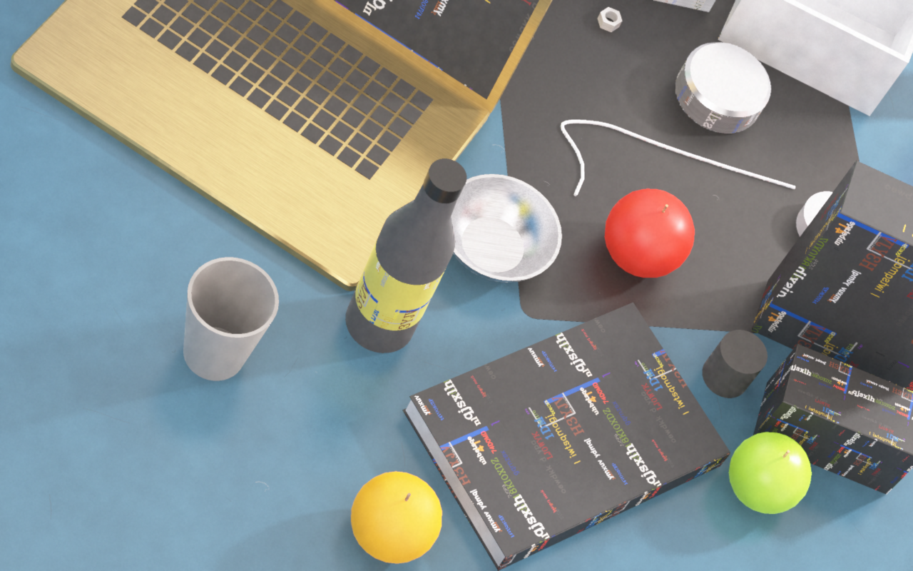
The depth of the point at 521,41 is 6.4 ft.
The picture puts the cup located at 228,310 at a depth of 6.0 ft.
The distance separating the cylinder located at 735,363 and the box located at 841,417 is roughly 0.3 ft.
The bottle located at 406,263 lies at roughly 5.8 ft from the camera.
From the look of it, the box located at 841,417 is 6.1 ft from the camera.
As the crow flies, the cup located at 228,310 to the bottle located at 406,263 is 0.5 ft.
